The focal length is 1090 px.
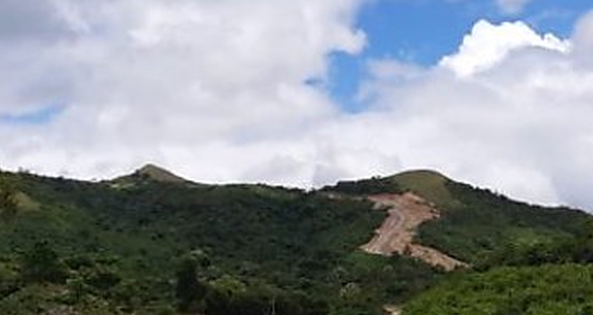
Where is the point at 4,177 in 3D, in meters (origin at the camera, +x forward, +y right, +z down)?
(45.28, -11.54, 0.85)

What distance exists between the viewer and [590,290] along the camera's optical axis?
55.3m

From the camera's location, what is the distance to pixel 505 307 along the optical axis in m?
54.5

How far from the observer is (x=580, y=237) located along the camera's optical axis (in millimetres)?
73763

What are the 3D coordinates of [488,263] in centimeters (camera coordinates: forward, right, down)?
(7413, 1313, 725)

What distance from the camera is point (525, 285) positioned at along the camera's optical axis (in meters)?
60.3

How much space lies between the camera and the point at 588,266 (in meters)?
64.8

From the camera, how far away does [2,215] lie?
151 ft

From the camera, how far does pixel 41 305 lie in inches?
2703

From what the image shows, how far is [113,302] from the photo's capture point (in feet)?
244

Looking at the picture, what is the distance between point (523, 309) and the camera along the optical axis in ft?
177
